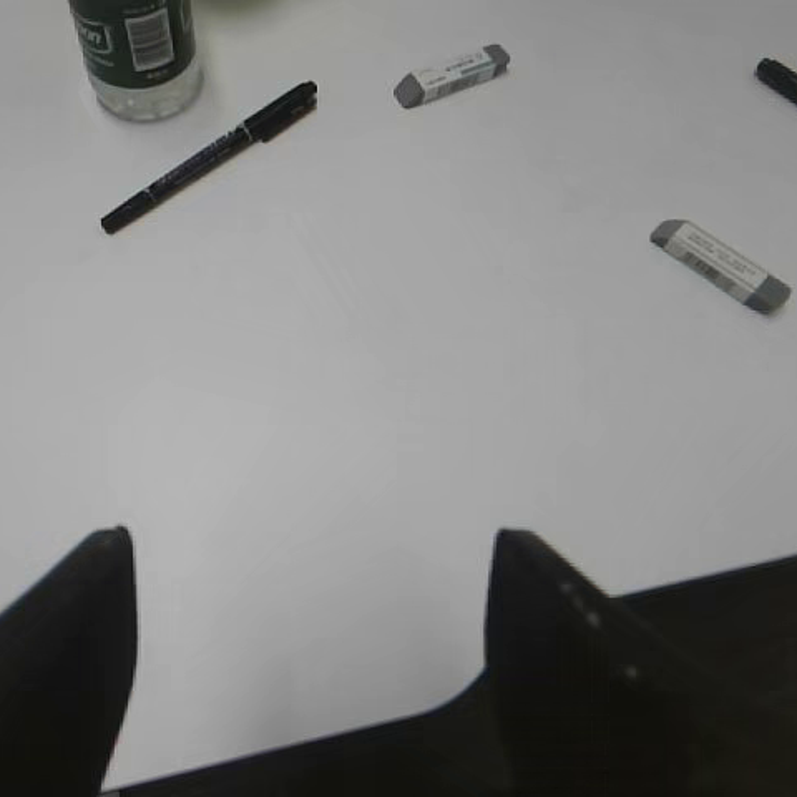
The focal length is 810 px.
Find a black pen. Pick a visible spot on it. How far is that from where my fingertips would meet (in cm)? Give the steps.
Where the fingertips would meet: pixel (307, 583), depth ~ 12.0 cm
Black pen: pixel (296, 103), depth ~ 44.1 cm
Forward = object depth - fingertip depth = 44.1 - 12.0 = 32.1 cm
Right of the fingertips ~ 0.0 cm
Down from the fingertips ~ -17.4 cm
Total distance = sqrt(forward**2 + right**2 + down**2) = sqrt(32.1**2 + 0.0**2 + (-17.4)**2) = 36.5 cm
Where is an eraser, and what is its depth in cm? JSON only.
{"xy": [719, 264], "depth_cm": 39.2}
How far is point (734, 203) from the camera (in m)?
0.420
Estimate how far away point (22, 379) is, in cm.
37.3
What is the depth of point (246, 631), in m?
0.322
